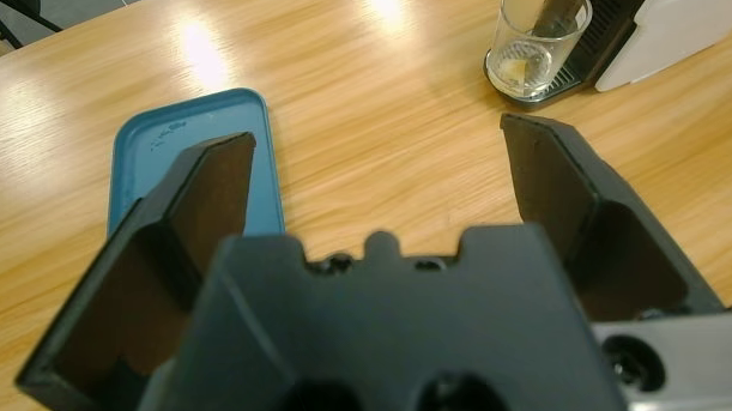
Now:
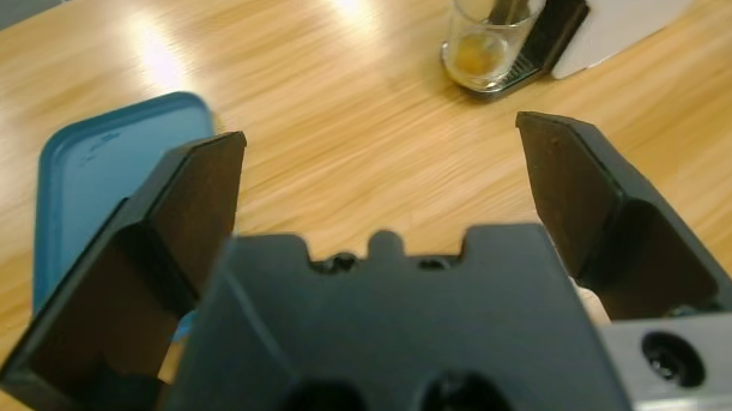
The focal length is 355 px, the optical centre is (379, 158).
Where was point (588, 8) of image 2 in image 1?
[636, 26]
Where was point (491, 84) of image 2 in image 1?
[533, 94]
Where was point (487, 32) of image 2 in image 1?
[531, 44]
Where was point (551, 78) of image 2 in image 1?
[594, 91]
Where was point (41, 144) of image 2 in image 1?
[116, 128]
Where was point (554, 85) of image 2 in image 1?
[595, 98]
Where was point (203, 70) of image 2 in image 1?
[259, 69]
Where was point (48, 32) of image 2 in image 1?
[121, 29]
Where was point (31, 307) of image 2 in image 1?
hidden
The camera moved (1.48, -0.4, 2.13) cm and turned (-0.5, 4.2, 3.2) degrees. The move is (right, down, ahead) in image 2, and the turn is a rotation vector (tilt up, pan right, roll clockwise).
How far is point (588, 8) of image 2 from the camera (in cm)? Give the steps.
Same point in image 1: (636, 26)
Lens distortion: small
Corrected for the turn = (636, 26) rotated by (0.5, -4.2, -3.2) degrees = (592, 16)
Parallax in y = 16 − 8 = 8 px, too small to triangulate
Depth by eye ≈ 28.4 cm
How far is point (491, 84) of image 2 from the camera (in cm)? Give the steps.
Same point in image 1: (533, 94)
Lens distortion: small
Corrected for the turn = (533, 94) rotated by (0.5, -4.2, -3.2) degrees = (499, 85)
Parallax in x = 499 − 491 = 8 px, too small to triangulate
Depth by eye ≈ 34.5 cm
